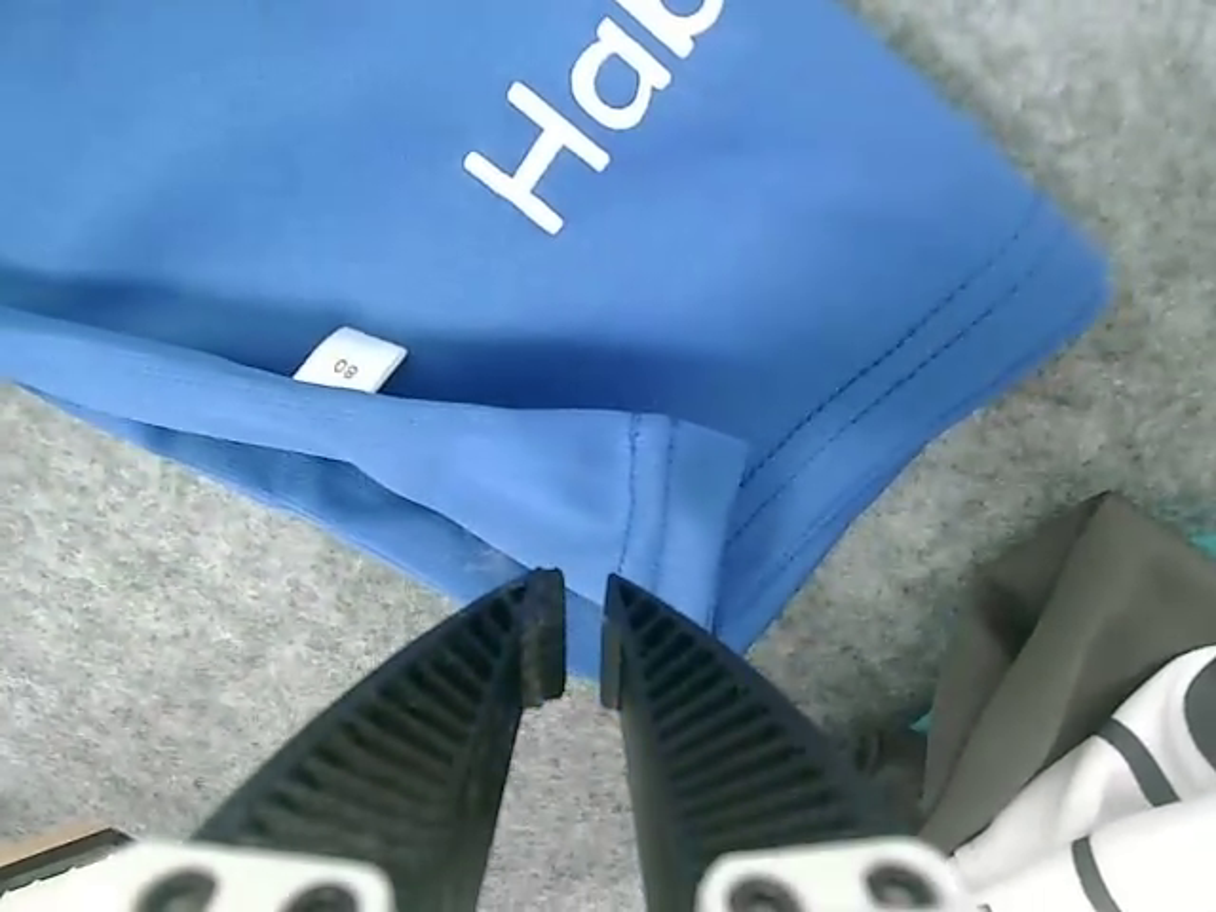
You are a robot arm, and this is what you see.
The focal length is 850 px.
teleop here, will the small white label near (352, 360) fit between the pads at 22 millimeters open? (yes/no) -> Yes.
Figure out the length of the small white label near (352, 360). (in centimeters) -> About 1.7 centimeters.
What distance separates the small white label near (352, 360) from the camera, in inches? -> About 6.3 inches.
